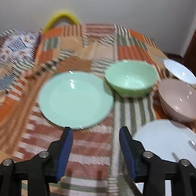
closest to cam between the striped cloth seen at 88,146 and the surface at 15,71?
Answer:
The striped cloth seen at 88,146
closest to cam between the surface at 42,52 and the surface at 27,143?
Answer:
The surface at 27,143
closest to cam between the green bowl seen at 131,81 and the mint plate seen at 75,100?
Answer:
The mint plate
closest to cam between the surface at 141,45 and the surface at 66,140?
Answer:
The surface at 66,140
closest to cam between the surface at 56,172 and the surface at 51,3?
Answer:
The surface at 56,172
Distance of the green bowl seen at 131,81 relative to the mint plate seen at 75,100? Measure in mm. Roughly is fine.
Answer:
174 mm
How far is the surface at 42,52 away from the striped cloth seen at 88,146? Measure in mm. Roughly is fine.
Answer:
496 mm
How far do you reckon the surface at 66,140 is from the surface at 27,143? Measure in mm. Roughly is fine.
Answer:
193 mm
